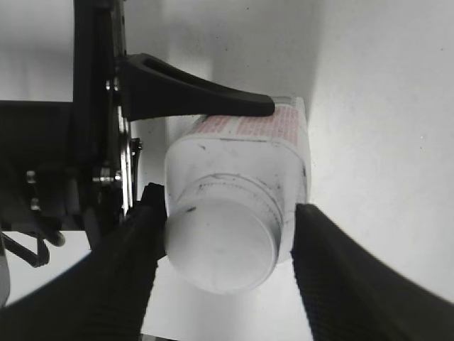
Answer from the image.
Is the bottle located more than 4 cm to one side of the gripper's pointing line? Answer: No.
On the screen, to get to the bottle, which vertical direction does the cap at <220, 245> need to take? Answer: up
